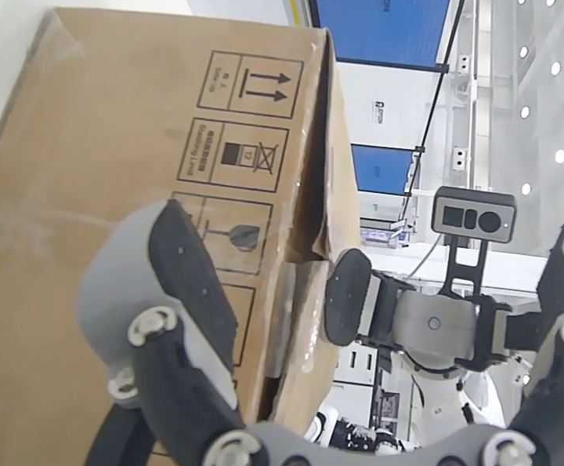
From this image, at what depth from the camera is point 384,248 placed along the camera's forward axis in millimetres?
6576

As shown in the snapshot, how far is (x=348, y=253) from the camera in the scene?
0.233 metres

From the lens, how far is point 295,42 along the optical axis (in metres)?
0.176

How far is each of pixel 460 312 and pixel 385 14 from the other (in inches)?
111.15

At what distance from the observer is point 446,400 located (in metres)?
0.323

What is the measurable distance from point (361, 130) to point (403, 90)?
826 mm

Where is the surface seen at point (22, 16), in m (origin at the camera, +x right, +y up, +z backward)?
(-0.139, 0.115, -0.220)

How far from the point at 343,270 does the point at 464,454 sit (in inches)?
6.77

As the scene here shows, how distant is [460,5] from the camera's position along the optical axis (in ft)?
7.303

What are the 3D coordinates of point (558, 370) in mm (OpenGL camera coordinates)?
(50, -26, -60)

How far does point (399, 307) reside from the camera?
255 mm

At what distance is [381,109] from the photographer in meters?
3.522

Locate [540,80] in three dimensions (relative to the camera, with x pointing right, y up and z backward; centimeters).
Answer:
(507.5, 306.9, -636.9)

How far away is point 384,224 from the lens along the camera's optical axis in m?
6.442

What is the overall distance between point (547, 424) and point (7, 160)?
239mm

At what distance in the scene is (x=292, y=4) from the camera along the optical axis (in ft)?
8.032
